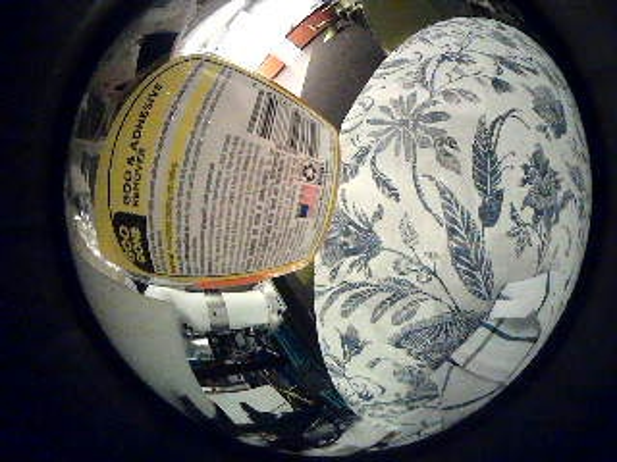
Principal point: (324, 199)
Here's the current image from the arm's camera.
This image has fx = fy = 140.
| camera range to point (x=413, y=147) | 5.5 in |
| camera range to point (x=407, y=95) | 6.0 in |
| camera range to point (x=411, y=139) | 5.6 in |
